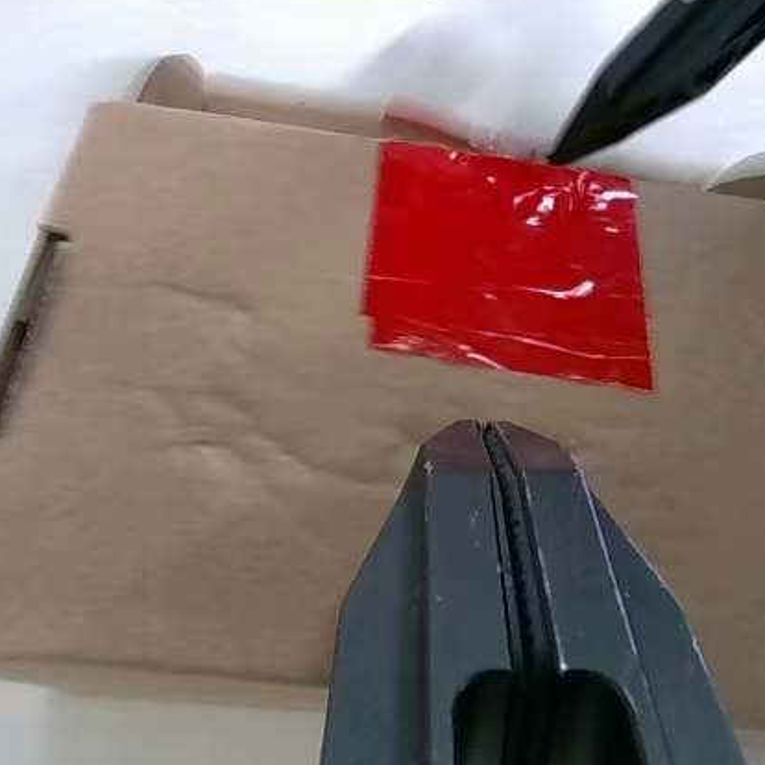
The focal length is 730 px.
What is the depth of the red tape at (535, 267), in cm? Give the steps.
Real span ≈ 4.3 cm
Opposite edges: (370, 243), (642, 283)
Span in the image = √((642 − 370)² + (283 − 243)²) = 275 px
Distance from the camera = focal length × real span ÷ span in the image = 730 × 4.3 ÷ 275 = 11.4 cm
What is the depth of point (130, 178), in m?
0.11
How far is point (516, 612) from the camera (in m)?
0.06
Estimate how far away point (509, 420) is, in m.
0.10
